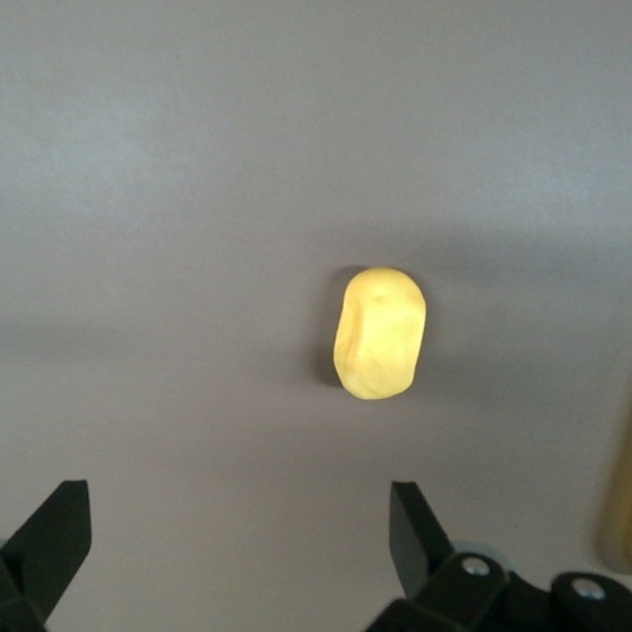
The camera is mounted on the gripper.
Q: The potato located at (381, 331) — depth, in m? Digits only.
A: 0.324
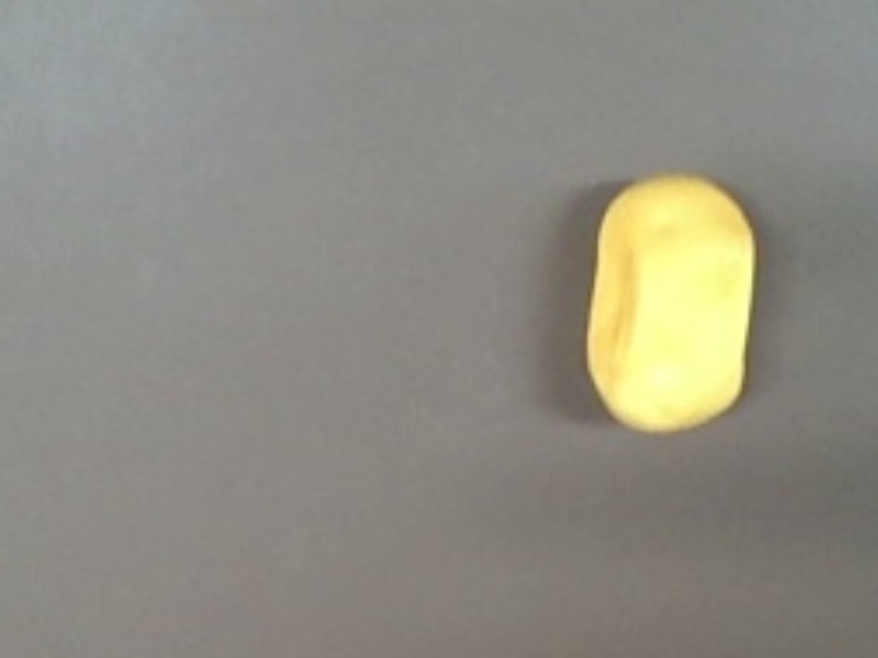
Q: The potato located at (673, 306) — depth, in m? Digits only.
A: 0.471
